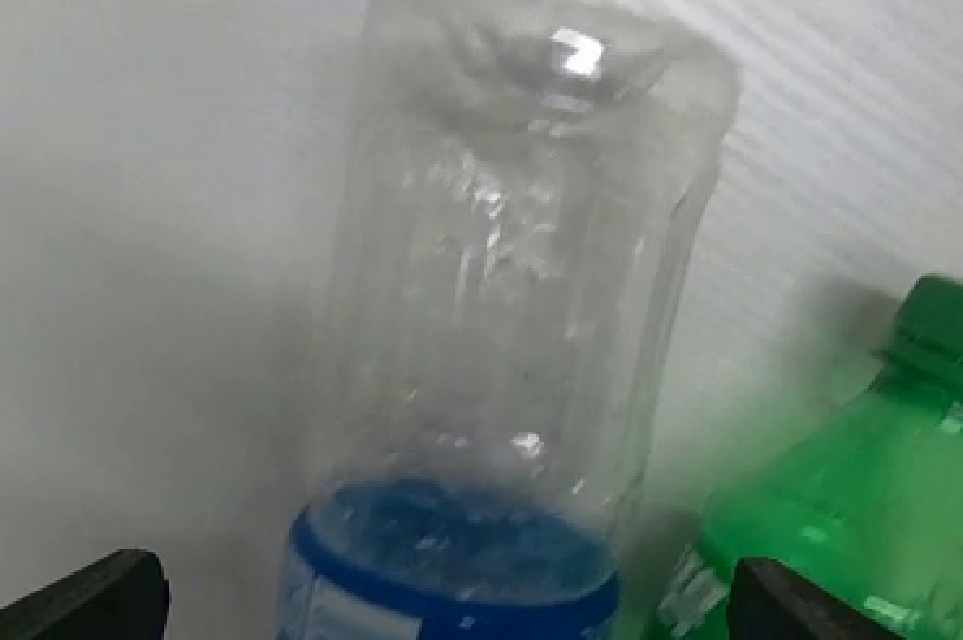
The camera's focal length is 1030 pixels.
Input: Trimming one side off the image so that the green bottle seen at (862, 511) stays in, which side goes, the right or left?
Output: Left
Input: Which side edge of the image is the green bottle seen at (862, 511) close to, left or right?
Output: Right
